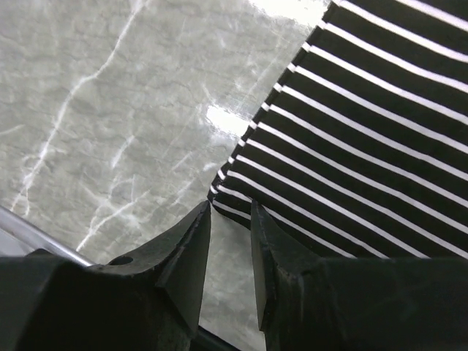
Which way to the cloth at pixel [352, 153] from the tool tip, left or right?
right

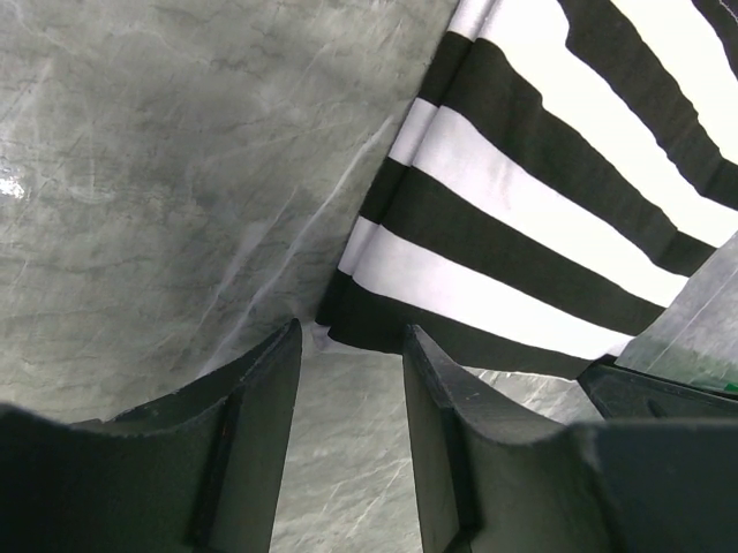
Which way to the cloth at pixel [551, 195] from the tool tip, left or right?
right

